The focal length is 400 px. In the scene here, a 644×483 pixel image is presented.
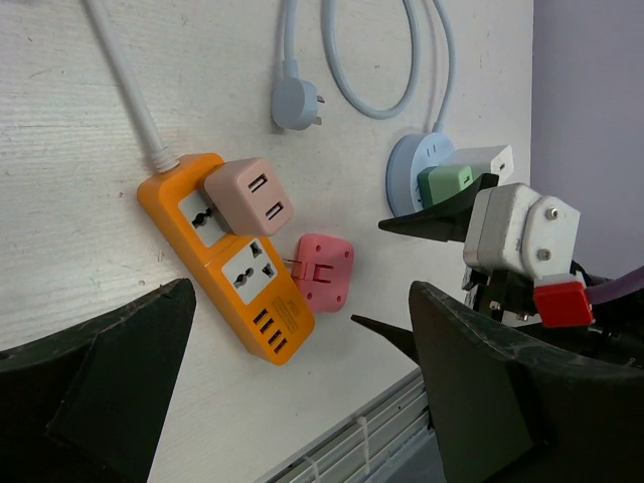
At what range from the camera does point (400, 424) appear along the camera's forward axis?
47.5 centimetres

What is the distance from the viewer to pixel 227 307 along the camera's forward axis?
0.873 ft

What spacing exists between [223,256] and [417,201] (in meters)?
0.22

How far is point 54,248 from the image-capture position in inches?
8.38

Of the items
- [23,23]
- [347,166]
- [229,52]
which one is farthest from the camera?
[347,166]

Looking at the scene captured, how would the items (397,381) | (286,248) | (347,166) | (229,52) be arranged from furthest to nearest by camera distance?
(397,381) → (347,166) → (286,248) → (229,52)

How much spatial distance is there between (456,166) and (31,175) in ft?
1.09

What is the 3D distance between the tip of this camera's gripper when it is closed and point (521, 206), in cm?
11.1

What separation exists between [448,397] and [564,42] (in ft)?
2.46

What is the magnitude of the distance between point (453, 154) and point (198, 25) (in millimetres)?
287

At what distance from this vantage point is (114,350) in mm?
93

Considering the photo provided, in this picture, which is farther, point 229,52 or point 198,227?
point 229,52

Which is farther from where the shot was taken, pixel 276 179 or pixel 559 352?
pixel 276 179

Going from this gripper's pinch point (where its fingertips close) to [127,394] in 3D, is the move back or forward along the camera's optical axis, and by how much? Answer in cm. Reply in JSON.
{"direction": "back", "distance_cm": 5.0}

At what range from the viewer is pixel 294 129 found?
29.5 cm

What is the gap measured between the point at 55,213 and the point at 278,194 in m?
0.12

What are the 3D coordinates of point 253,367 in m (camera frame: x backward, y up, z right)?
(-0.313, -0.097, -0.049)

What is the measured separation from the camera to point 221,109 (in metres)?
0.27

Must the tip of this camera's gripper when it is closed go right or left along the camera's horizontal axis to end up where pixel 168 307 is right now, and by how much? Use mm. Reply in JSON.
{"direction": "left", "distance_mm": 41}

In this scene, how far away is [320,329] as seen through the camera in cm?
36.1

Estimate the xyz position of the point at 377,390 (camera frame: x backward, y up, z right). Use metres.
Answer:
(-0.432, -0.160, 0.070)

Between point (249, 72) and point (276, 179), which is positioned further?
point (249, 72)

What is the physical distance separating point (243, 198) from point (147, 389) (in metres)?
0.12

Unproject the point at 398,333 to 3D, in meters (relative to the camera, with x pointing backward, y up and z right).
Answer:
(-0.281, -0.063, 0.060)

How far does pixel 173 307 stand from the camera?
5.12 inches

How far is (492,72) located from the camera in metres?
0.55

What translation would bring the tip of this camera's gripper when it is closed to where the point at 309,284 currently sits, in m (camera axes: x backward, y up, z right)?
(-0.175, -0.015, 0.001)
